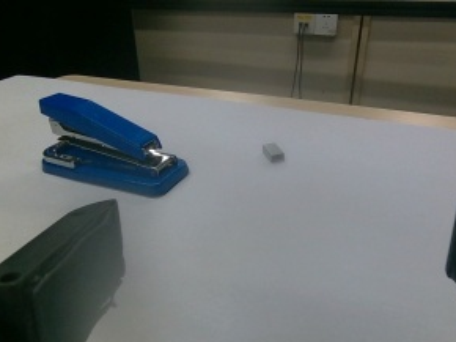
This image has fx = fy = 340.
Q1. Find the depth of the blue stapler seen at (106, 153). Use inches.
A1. 11.3

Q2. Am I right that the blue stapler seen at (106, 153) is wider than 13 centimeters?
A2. No.

